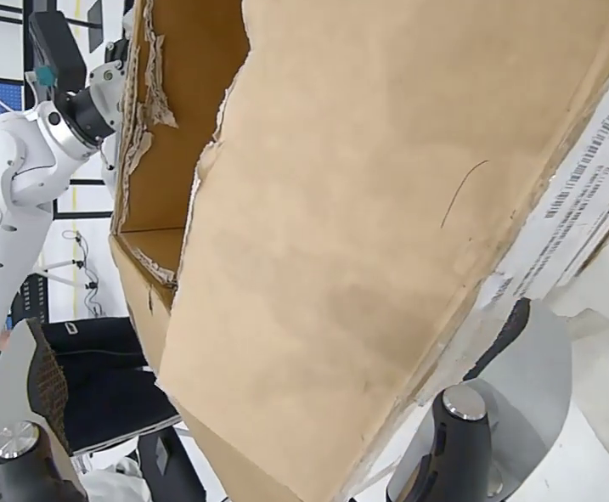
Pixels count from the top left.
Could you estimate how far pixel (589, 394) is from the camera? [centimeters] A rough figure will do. ~25cm
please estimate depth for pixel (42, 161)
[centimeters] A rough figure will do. ~47cm
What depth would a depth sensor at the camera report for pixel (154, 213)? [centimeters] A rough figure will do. ~37cm
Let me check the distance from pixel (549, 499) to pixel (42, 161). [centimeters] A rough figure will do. ~59cm
